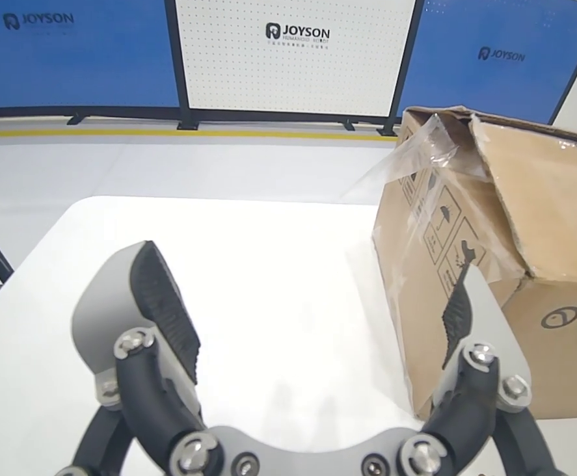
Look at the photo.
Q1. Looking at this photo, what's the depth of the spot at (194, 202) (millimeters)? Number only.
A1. 446

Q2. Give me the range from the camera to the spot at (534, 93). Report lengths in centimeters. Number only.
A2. 216.7

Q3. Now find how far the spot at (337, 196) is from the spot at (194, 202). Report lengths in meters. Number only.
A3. 1.215

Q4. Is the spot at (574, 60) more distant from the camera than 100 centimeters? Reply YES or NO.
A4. YES

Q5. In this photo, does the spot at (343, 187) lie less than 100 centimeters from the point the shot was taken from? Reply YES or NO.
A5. NO

